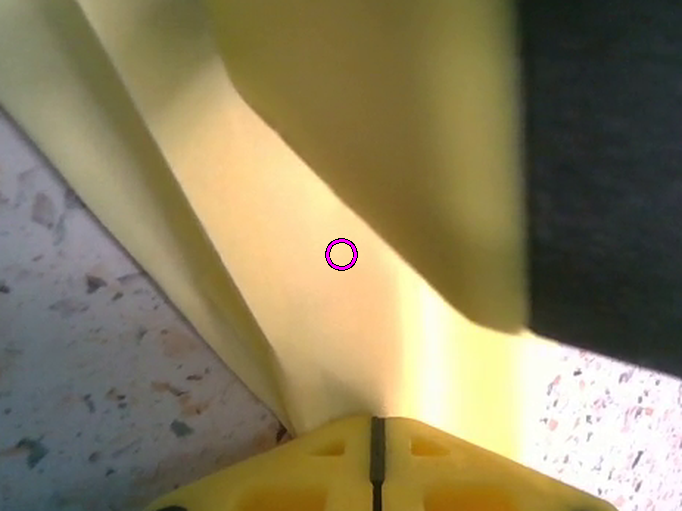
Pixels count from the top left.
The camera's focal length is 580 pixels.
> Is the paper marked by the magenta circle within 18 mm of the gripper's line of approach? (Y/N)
N
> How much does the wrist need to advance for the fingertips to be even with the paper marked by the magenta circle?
Close to 8 mm.
